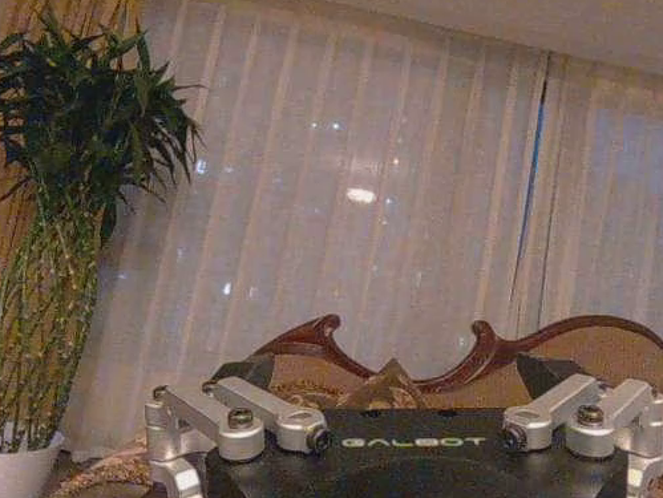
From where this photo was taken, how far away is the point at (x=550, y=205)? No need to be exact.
262 centimeters
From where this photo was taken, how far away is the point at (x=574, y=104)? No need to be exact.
267 centimeters
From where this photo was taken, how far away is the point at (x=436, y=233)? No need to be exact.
258 centimeters
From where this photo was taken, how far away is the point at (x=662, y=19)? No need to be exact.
198 centimeters
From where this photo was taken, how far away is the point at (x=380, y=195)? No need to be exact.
259 centimeters
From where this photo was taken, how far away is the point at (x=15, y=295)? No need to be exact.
180 centimeters
